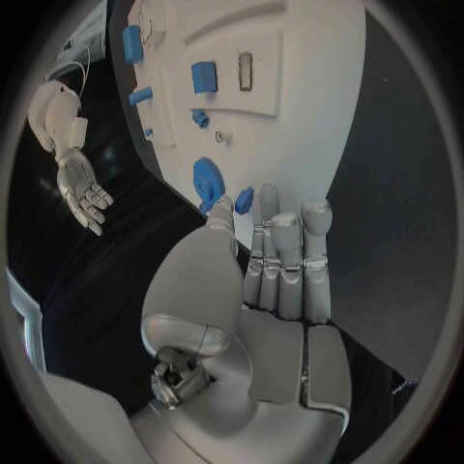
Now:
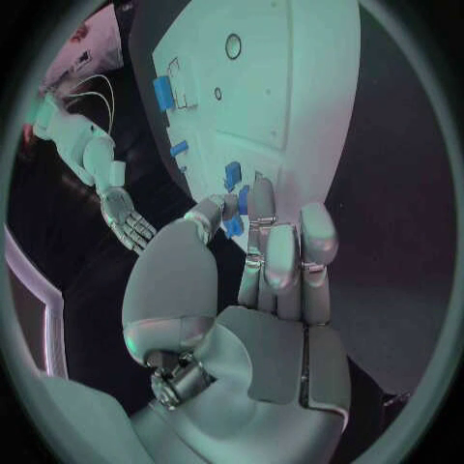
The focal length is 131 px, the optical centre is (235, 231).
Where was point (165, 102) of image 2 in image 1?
[133, 53]
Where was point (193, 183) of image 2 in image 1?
[161, 151]
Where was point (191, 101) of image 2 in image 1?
[158, 27]
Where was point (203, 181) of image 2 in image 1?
[170, 139]
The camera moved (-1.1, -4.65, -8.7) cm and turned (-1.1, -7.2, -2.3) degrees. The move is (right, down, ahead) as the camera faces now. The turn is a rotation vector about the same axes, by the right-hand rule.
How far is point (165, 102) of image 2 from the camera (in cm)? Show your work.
In image 1: (133, 53)
Lens distortion: too large to triangulate
Estimated depth ≈ 19.4 cm
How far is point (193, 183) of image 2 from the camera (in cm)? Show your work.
In image 1: (161, 151)
Lens distortion: too large to triangulate
Estimated depth ≈ 35.4 cm
